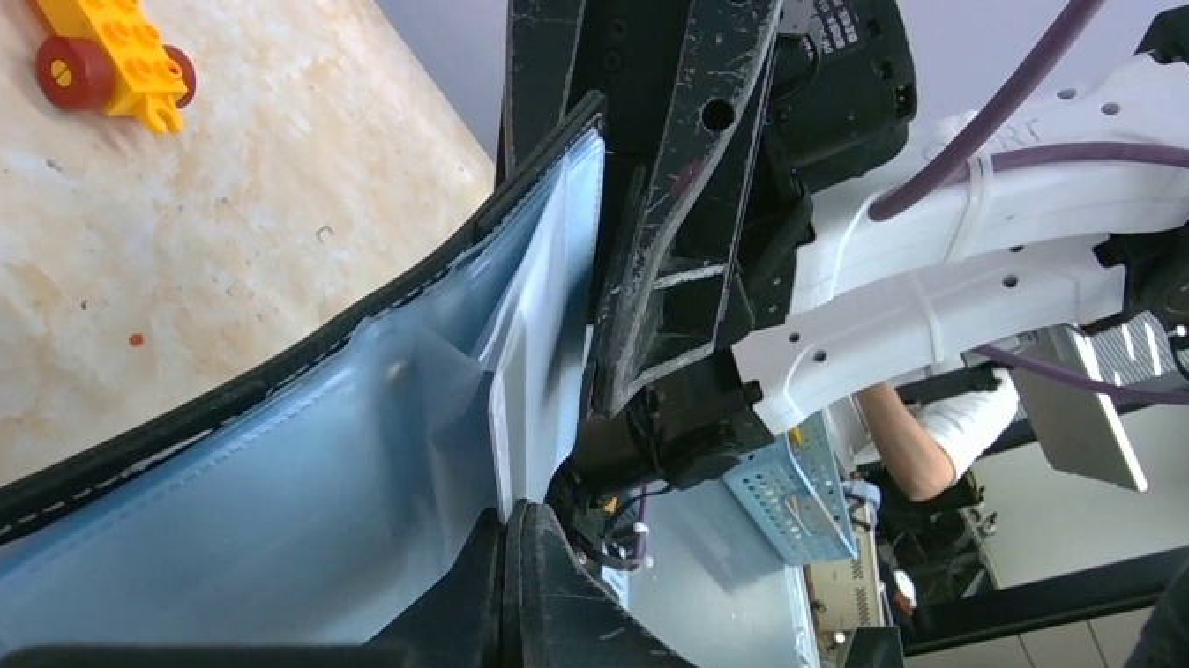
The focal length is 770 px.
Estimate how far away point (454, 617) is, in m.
0.092
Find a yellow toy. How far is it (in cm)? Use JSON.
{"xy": [108, 69], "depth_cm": 30.1}
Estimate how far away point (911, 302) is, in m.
0.421
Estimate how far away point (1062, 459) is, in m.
1.072
